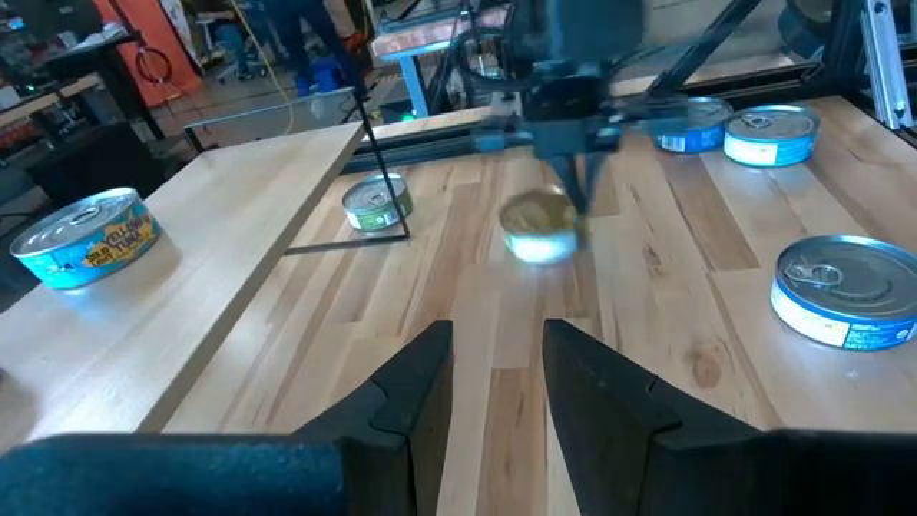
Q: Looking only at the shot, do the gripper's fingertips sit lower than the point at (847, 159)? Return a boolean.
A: True
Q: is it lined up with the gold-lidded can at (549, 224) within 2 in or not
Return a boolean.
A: False
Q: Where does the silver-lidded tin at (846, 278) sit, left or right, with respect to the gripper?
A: Right
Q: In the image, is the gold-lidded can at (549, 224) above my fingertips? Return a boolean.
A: True
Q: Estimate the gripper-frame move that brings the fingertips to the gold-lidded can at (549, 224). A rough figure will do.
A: 0.07 m right; 0.06 m down; 0.33 m forward
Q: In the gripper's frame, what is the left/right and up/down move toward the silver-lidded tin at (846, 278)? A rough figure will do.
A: 0.25 m right; 0.06 m down
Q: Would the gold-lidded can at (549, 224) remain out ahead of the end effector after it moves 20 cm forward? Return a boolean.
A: True
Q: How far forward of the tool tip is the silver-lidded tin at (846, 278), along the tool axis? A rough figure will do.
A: About 0.20 m
